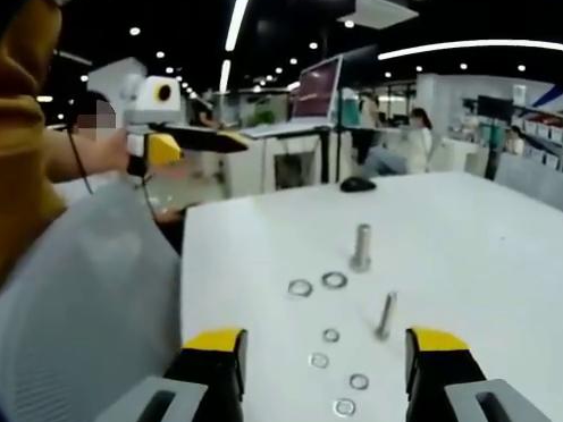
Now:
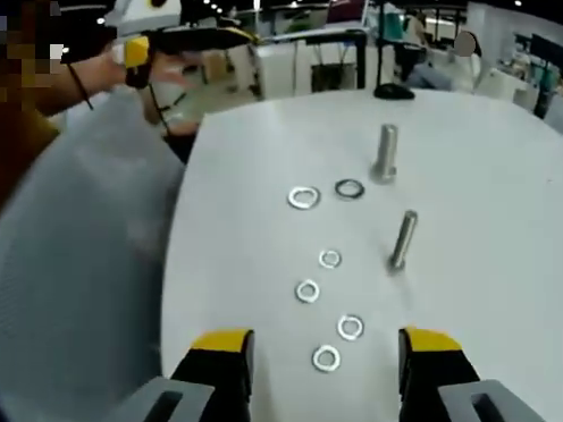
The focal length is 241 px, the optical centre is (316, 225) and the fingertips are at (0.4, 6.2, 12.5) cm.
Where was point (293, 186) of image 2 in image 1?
[288, 280]
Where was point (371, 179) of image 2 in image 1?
[351, 270]
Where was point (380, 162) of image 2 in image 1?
[358, 255]
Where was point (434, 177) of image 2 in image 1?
[403, 260]
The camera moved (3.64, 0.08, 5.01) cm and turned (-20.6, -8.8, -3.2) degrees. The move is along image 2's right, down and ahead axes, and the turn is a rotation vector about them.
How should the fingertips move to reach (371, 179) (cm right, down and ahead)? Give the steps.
Match in image 1: (351, 270)
Lens distortion: small
With the camera's turn undone = (351, 270) rotated by (20.6, 8.8, 3.2) degrees = (390, 185)
Disparity in x = 390 - 371 = 19 px
Pixels from centre = 390 - 316 = 74 px
Depth = (focal length * move right - pixels from centre * move ahead) / disparity = (241 * 3.64 - 74 * 5.01) / 19 = (877.24 - 370.74) / 19 = 506.5 / 19 = 26.7 cm
Right of the camera: about 6.3 cm
Down from the camera: about -5.2 cm
From the fingertips = (right, down, depth) - fingertips = (6.3, -5.2, 26.7) - (0.4, 6.2, 12.5) = (5.9, -11.4, 14.2) cm
Between the fingers? no
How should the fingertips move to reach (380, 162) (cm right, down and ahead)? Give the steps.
Match in image 1: (358, 255)
Lens distortion: too large to triangulate
Depth: about 26.1 cm
Right of the camera: about 7.3 cm
Down from the camera: about -7.1 cm
From the fingertips = (right, down, depth) - fingertips = (7.3, -7.1, 26.1) - (0.4, 6.2, 12.5) = (6.9, -13.3, 13.6) cm
Between the fingers? no
